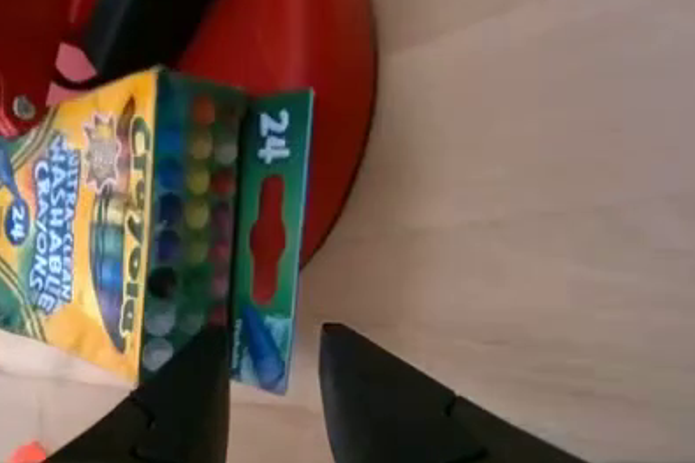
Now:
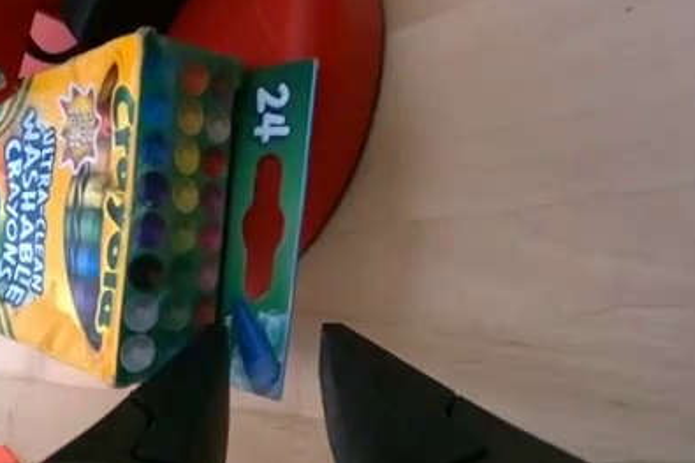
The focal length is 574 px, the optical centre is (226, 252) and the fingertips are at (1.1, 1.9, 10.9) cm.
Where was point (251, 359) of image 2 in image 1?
[259, 358]
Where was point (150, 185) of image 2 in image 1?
[165, 206]
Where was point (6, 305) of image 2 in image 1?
[38, 312]
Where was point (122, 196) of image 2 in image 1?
[141, 214]
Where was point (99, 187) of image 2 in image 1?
[120, 206]
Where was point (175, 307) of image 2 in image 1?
[190, 313]
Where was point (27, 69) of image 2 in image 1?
[53, 97]
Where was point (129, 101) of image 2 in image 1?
[145, 131]
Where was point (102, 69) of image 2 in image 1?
[121, 101]
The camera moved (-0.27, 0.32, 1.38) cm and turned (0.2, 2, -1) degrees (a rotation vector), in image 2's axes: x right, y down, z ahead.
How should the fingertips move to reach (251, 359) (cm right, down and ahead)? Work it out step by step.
In image 1: (259, 358)
Lens distortion: small
Corrected for the turn = (259, 358) rotated by (-0.2, -2, 1) degrees = (237, 360)
Parallax in x = 237 - 251 = -14 px
Pixels from centre = 237 - 226 = 11 px
Depth = (focal length * move right - pixels from centre * move ahead) / parallax = (574 * (-0.27) - 11 * 1.38) / (-14) = (-154.98 - 15.18) / (-14) = -170.16 / (-14) = 12.2 cm
Right of the camera = (x - centre x) * depth / focal length = (251 - 226) * 12.2 / 574 = 0.5 cm
Down from the camera = (y - centre y) * depth / focal length = (359 - 252) * 12.2 / 574 = 2.3 cm
Offset = (right, down, depth) - fingertips = (0.5, 2.3, 12.2) - (1.1, 1.9, 10.9) = (-0.6, 0.4, 1.3) cm
Between the fingers? maybe
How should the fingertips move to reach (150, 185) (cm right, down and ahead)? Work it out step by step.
In image 1: (165, 206)
Lens distortion: small
Corrected for the turn = (165, 206) rotated by (-0.2, -2, 1) degrees = (145, 207)
Parallax in y = 207 - 185 = 22 px
Pixels from centre = 207 - 252 = -45 px
Depth = (focal length * move down - pixels from centre * move ahead) / parallax = (574 * 0.32 - (-45) * 1.38) / 22 = (183.68 - (-62.1)) / 22 = 245.78 / 22 = 11.2 cm
Right of the camera = (x - centre x) * depth / focal length = (150 - 226) * 11.2 / 574 = -1.5 cm
Down from the camera = (y - centre y) * depth / focal length = (185 - 252) * 11.2 / 574 = -1.3 cm
Offset = (right, down, depth) - fingertips = (-1.5, -1.3, 11.2) - (1.1, 1.9, 10.9) = (-2.6, -3.2, 0.3) cm
Between the fingers? no
